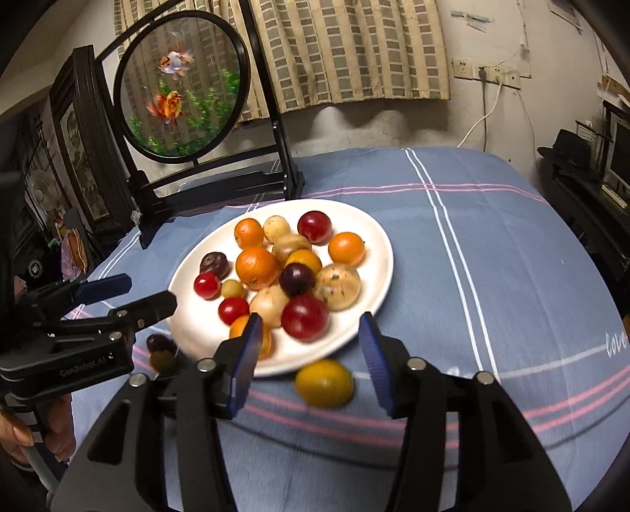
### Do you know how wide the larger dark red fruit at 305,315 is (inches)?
1.5 inches

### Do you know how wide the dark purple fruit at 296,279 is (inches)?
1.2 inches

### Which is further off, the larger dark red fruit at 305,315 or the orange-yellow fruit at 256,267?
the orange-yellow fruit

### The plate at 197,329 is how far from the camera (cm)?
22.8 centimetres

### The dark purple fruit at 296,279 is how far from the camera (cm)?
20.4 centimetres

